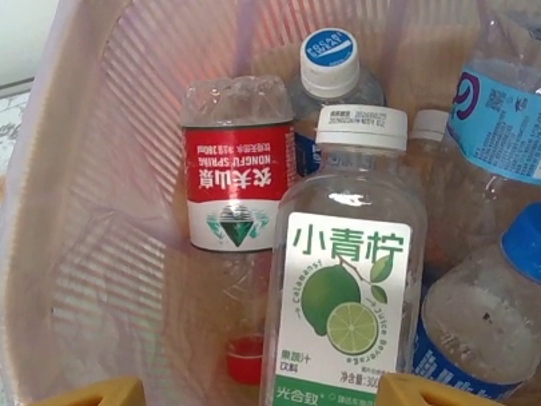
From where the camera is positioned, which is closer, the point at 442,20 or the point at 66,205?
the point at 66,205

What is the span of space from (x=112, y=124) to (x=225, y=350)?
158 millimetres

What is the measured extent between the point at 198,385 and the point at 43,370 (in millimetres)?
124

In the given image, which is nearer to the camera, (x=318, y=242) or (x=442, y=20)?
(x=318, y=242)

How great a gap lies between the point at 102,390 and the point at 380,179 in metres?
0.171

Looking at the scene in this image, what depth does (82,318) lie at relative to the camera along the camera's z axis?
202 mm

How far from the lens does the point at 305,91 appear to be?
29.6 cm

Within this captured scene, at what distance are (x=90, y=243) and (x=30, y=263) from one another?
0.112 ft

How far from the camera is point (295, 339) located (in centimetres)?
23.6

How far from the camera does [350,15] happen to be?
0.284 m

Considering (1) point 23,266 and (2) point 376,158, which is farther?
(2) point 376,158

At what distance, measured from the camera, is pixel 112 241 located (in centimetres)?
23.2

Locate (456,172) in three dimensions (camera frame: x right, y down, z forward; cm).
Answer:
(9.2, -1.5, 26.3)

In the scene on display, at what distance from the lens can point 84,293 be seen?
0.208 meters

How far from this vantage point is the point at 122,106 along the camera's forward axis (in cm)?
24.5

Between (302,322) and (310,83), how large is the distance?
5.00 inches

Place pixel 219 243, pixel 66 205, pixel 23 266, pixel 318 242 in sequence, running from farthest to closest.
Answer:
pixel 219 243 → pixel 318 242 → pixel 66 205 → pixel 23 266

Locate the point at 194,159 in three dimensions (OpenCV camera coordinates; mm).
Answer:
(-40, -23, 279)

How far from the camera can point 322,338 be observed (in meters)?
0.231

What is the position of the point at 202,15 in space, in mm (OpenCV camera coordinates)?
(-35, -96, 270)

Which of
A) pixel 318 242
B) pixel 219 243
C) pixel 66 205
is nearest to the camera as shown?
pixel 66 205

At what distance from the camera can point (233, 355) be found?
31.0cm

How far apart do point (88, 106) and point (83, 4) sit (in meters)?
0.042
